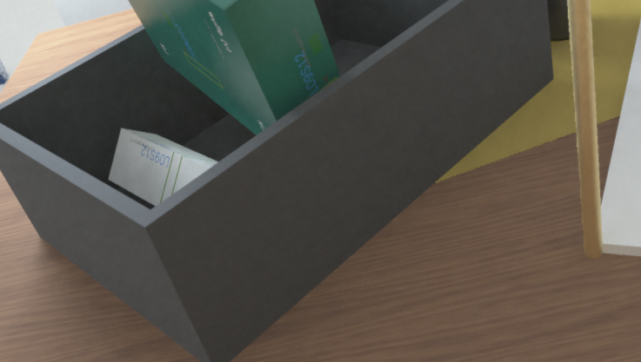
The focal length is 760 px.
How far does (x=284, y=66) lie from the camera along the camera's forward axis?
0.472 meters

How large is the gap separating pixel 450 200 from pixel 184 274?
8.41 inches

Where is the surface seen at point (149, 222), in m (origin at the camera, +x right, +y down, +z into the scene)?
(-0.092, 0.022, 0.407)

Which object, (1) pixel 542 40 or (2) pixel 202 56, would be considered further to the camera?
(1) pixel 542 40

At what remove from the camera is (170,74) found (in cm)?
68.0

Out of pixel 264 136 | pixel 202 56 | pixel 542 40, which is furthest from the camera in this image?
pixel 542 40

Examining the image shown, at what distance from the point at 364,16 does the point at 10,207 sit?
389 mm

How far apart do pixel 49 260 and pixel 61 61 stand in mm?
438

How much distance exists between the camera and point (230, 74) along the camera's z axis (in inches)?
19.78

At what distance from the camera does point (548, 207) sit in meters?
0.521

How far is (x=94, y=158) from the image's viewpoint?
651 millimetres

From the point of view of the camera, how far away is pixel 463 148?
58.7 cm

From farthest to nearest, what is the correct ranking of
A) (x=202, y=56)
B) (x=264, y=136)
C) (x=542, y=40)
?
(x=542, y=40) > (x=202, y=56) > (x=264, y=136)

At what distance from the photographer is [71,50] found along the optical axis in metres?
0.999

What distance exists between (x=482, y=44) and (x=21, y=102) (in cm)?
35.9

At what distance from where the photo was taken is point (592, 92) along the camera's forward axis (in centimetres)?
40.6

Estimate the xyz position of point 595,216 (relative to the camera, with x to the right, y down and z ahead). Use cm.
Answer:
(16.3, 2.1, 45.3)

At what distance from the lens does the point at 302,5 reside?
0.455 meters

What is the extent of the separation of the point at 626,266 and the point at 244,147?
0.790 ft

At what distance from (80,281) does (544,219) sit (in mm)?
347

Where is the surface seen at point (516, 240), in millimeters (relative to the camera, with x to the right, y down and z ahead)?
(129, 40, 502)
